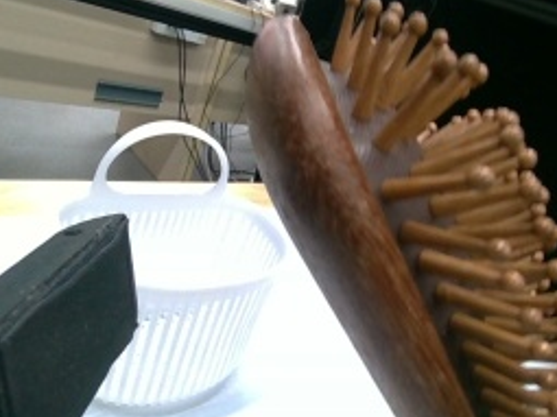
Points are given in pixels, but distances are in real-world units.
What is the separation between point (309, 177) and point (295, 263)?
16.03 inches

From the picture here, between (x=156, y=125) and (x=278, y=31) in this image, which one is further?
(x=156, y=125)

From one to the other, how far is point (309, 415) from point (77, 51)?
1331mm

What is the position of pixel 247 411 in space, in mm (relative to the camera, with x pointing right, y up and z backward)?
(-19, -127, -299)

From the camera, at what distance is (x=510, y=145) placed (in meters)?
0.086

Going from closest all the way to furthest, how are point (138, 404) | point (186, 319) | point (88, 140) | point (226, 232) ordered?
point (186, 319), point (138, 404), point (226, 232), point (88, 140)

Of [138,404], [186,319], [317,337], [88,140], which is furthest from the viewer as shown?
[88,140]

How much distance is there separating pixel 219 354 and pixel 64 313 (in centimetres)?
22.1

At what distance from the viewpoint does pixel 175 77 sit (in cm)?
156.8

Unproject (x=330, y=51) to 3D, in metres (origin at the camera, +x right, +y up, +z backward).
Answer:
(0.164, 0.487, -1.454)

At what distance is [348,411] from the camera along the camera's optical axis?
0.325 metres

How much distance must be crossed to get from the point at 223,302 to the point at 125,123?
194.4 centimetres

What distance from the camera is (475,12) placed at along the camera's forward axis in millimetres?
1276

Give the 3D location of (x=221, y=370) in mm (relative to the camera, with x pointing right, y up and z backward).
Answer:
(-34, -99, -292)

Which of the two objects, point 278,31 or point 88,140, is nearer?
point 278,31

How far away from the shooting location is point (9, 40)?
1254mm

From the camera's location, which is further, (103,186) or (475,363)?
(103,186)

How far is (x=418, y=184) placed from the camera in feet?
0.275

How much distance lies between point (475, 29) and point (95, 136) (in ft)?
5.005

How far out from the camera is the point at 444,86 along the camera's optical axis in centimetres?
8.4

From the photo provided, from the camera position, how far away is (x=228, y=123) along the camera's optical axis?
70.06 inches

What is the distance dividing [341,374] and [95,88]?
52.72 inches

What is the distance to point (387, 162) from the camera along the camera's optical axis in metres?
0.087
